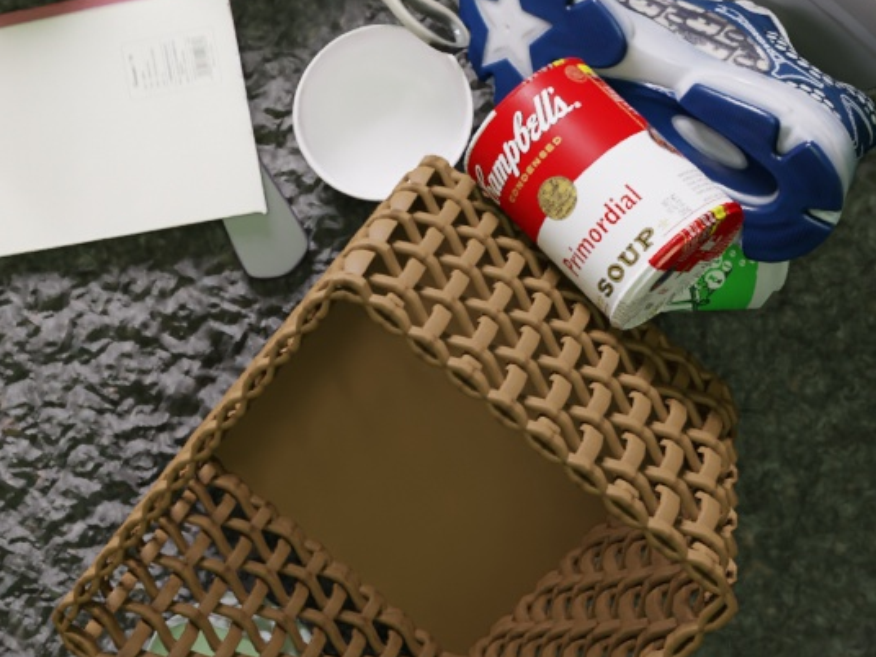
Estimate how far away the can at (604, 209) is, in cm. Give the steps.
Opposite edges: (509, 92), (694, 281)
Physical size ≈ 13.7 cm
Size in pixels = √((694 - 509)² + (281 - 92)²) = 264 px
Focal length ≈ 1500 px
Depth = focal length × physical size / size in pixels = 1500 × 13.7 / 264 = 77.8 cm
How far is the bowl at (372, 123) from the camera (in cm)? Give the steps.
Opposite edges: (292, 112), (474, 112)
Physical size ≈ 10.9 cm
Size in pixels = 474 - 292 = 182 px
Depth = focal length × physical size / size in pixels = 1500 × 10.9 / 182 = 89.8 cm
